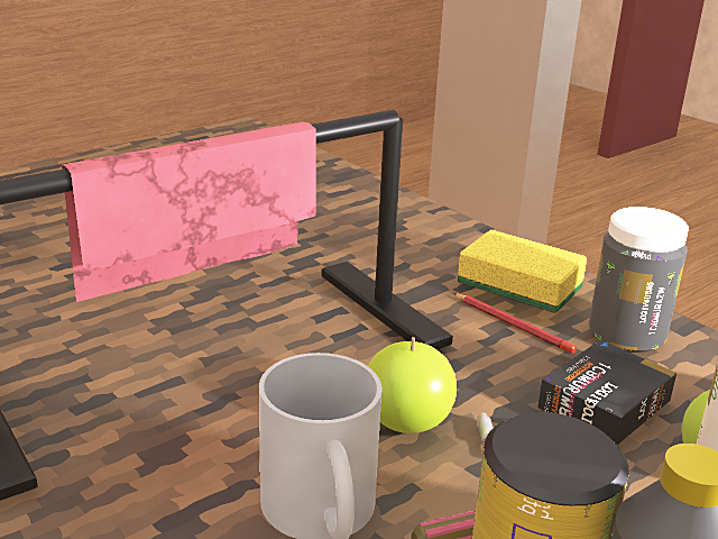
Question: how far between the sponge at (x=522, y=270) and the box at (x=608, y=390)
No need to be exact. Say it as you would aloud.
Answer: Eighteen centimetres

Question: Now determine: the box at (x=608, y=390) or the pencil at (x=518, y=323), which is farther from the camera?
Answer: The pencil

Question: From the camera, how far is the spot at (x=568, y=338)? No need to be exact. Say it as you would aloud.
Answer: Eighty centimetres

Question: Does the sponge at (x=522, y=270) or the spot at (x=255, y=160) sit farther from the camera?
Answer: The sponge at (x=522, y=270)

